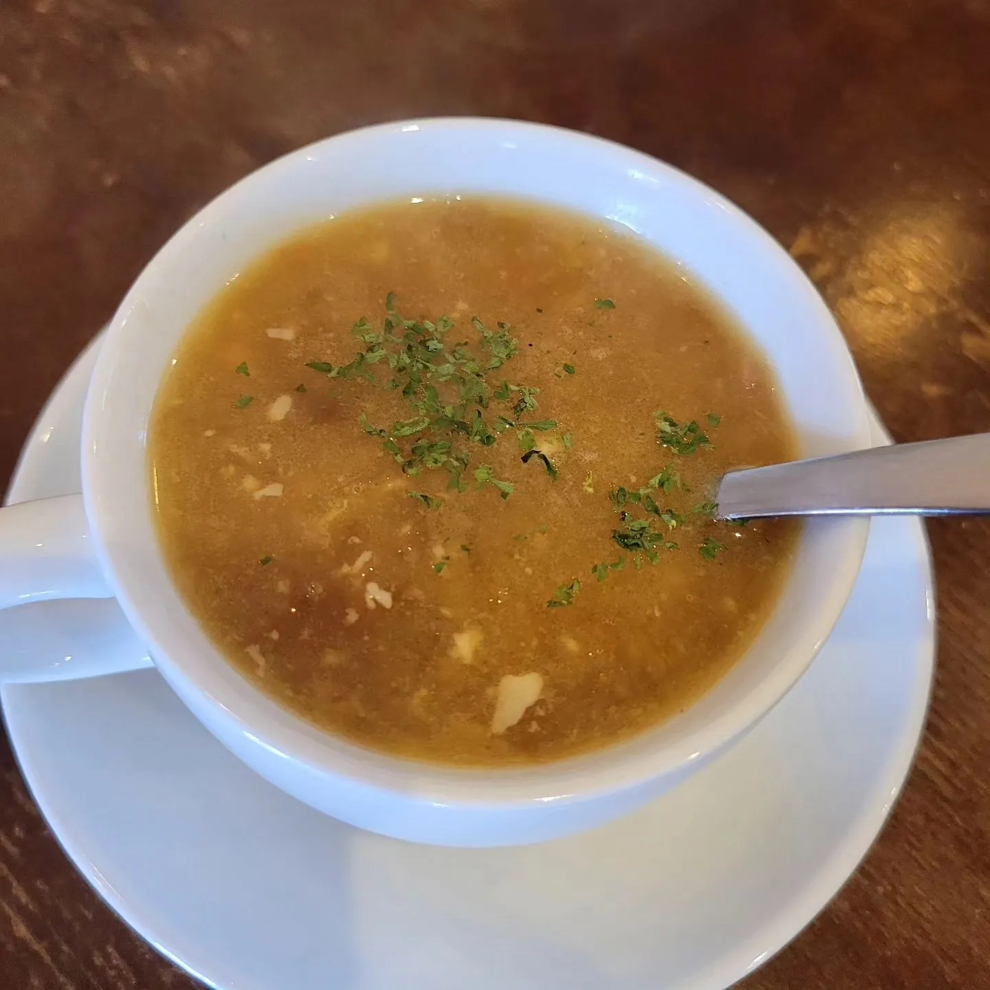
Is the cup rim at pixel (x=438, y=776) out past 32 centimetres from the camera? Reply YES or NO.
NO.
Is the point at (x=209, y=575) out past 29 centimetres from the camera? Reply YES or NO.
NO.
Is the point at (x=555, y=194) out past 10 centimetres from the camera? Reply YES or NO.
YES.
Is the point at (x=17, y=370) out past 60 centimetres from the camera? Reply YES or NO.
NO.
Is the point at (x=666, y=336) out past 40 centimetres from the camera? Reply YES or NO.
NO.
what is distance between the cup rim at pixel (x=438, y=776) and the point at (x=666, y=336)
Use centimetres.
Around 8.6 centimetres.
